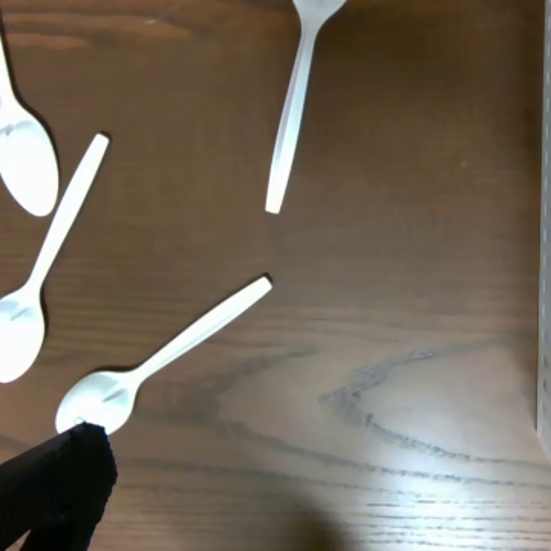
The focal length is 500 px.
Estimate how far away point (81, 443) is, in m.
0.087
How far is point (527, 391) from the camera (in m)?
0.284
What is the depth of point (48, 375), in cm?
30.9
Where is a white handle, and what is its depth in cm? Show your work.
Position in the image: (80, 184)
Edges: (33, 283), (103, 135)
Apparent size = sqrt((103 - 33)^2 + (283 - 135)^2) = 164 px
Real size: about 10.1 cm
Distance = focal length * real size / apparent size = 500 * 10.1 / 164 = 30.8 cm
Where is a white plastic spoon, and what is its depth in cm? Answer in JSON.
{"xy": [25, 159], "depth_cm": 29.3}
